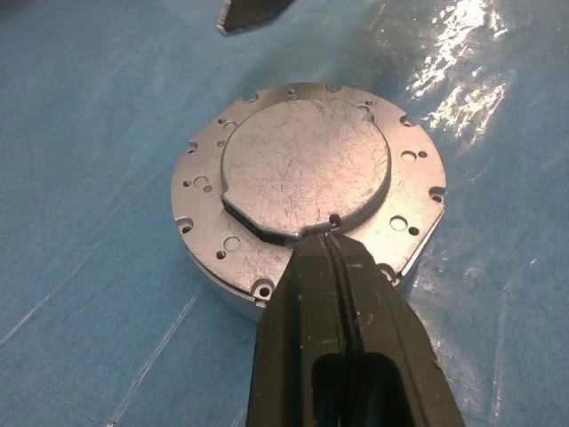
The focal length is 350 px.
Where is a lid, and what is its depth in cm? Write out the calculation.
Location: (307, 170)
Edges: (176, 221), (440, 161)
Span in the image = √((440 - 176)² + (221 - 161)²) = 271 px
True span ≈ 9.6 cm
Distance = focal length · true span / span in the image = 350 · 9.6 / 271 = 12.4 cm
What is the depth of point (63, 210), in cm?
17.9
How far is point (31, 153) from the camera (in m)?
0.209
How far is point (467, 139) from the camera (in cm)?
17.7
